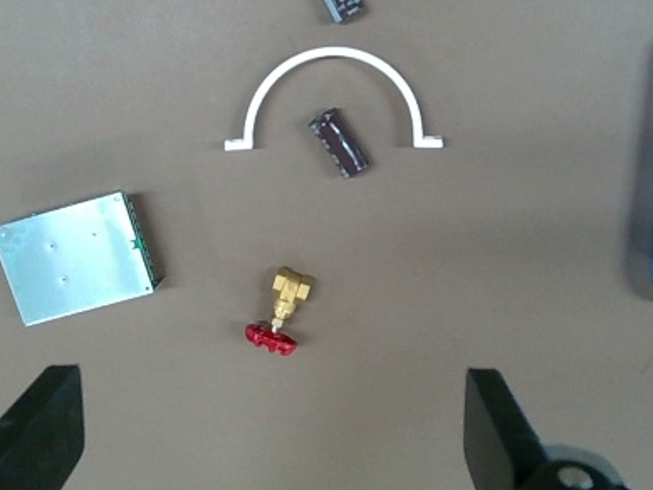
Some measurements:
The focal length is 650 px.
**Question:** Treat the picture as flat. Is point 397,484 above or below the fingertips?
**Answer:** In the picture, point 397,484 is below the fingertips.

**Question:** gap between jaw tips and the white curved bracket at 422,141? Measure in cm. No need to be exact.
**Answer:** My estimate: 45 cm.

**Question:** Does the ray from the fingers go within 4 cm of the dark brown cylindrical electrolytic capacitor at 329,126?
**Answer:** No

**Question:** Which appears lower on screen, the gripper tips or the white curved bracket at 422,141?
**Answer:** In the photo, the gripper tips appear lower than the white curved bracket at 422,141.

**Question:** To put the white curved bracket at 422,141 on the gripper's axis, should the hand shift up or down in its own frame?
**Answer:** Shift up.

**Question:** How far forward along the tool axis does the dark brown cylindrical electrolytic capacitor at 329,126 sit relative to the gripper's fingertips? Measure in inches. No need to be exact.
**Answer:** Estimated 17 in.

